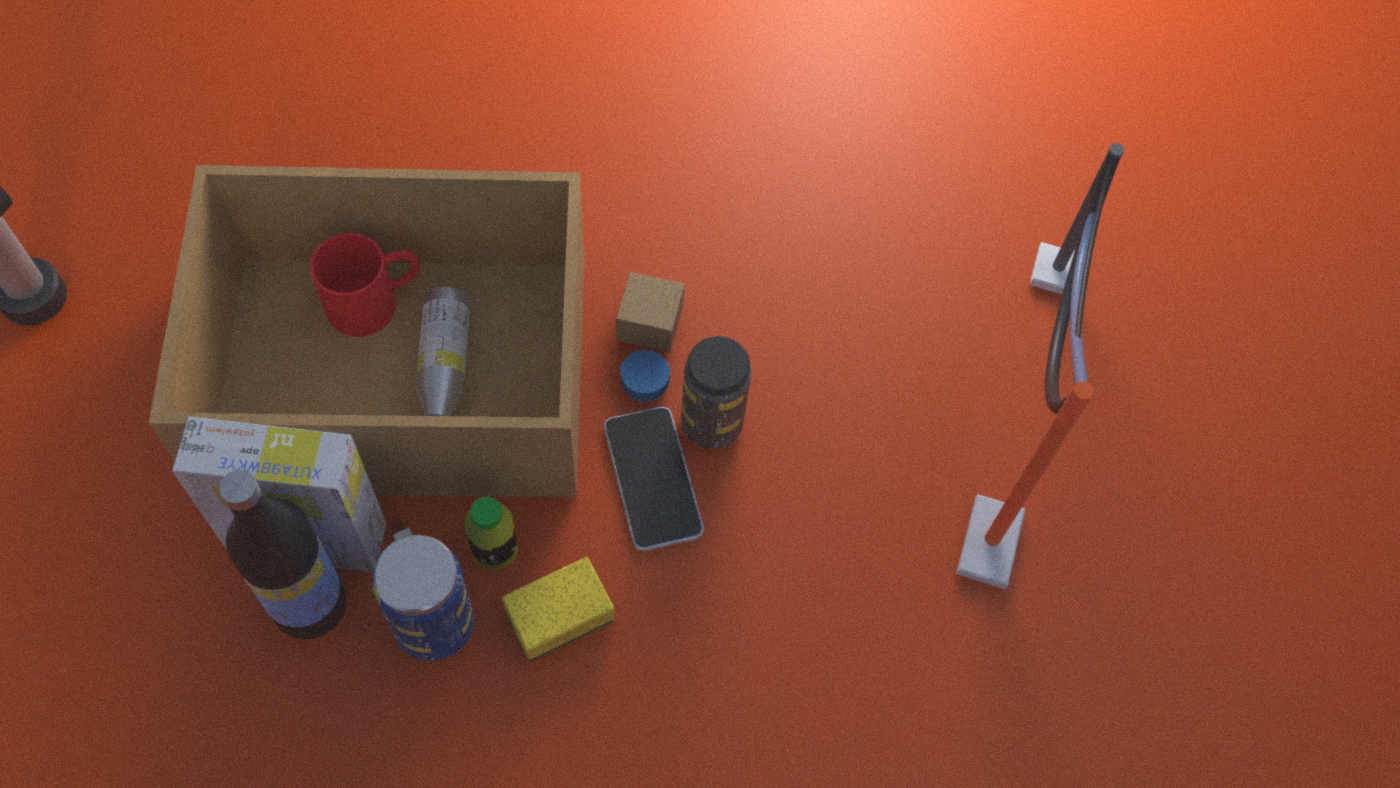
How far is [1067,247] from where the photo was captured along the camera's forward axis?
1632mm

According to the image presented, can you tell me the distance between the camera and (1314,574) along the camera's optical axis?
5.031 feet

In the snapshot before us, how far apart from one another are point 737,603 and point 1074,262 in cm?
50.1

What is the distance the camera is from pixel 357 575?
148.7cm

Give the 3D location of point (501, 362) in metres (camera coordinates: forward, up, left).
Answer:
(1.603, 0.035, 0.221)

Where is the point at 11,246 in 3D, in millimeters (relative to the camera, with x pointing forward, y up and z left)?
(1509, 155, 722)

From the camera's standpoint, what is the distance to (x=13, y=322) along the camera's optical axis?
159.8cm

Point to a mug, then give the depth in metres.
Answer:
(354,272), 1.630 metres

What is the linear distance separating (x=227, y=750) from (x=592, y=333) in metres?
0.582

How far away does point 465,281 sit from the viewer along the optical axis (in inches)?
64.92

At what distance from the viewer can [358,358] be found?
5.242ft

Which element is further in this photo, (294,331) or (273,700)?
(294,331)

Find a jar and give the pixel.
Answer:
(423,597)

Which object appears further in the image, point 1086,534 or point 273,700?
point 1086,534

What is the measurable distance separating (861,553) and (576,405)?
1.112 ft

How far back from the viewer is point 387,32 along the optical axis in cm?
181.3

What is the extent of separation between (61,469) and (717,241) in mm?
762

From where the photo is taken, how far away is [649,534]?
1.512 meters

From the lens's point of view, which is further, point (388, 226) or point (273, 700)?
point (388, 226)
